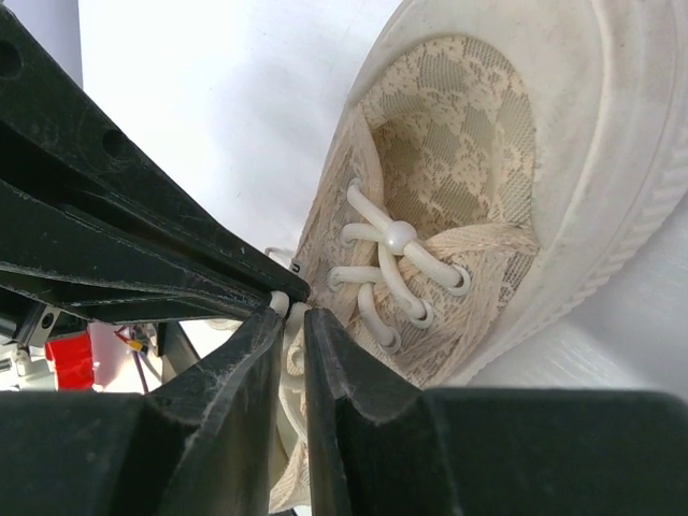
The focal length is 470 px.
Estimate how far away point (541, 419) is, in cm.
3.2
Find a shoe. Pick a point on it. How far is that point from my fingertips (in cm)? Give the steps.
Where the fingertips would meet: pixel (291, 313), depth ≈ 14.9 cm
Shoe: pixel (539, 108), depth ≈ 9.8 cm
Forward = object depth − fingertip depth = 9.8 − 14.9 = -5.1 cm
Right of the fingertips ≈ 5.3 cm
Down from the fingertips ≈ -5.0 cm
Total distance = √(forward² + right² + down²) = √((-5.1)² + 5.3² + (-5.0)²) = 8.9 cm
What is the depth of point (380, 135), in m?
0.15
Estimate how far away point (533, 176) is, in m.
0.10
